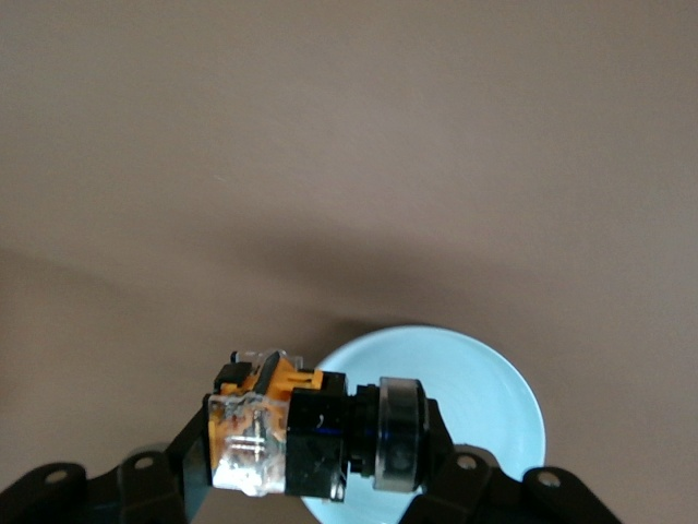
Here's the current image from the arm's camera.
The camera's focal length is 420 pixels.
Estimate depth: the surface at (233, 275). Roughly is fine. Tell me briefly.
The camera is 30 cm from the surface at (233, 275).
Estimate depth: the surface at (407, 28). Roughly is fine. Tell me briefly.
The camera is 27 cm from the surface at (407, 28).
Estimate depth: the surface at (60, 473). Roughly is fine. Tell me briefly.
The camera is 10 cm from the surface at (60, 473).
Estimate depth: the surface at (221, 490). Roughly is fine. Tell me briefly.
The camera is 33 cm from the surface at (221, 490).
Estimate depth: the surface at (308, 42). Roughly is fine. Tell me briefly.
The camera is 28 cm from the surface at (308, 42).
